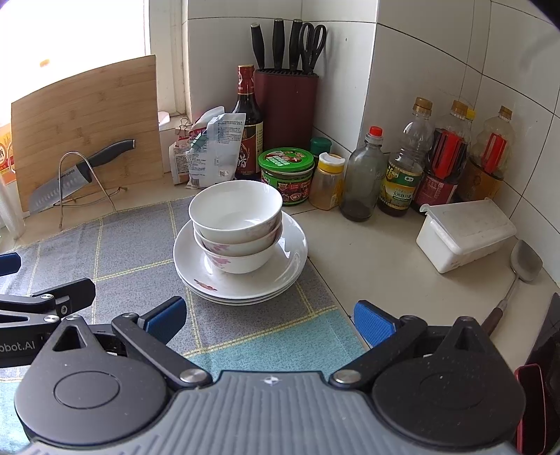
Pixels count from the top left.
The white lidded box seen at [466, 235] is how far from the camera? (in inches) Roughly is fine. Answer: I'd estimate 13 inches.
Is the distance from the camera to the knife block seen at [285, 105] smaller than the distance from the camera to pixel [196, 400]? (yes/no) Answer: no
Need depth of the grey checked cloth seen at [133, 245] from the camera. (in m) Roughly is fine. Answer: The camera is 0.40 meters from the grey checked cloth seen at [133, 245].
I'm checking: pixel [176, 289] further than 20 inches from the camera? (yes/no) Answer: no
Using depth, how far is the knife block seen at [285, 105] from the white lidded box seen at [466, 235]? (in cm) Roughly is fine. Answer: Somewhere around 41 centimeters.
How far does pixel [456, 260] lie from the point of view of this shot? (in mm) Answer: About 349 millimeters from the camera.
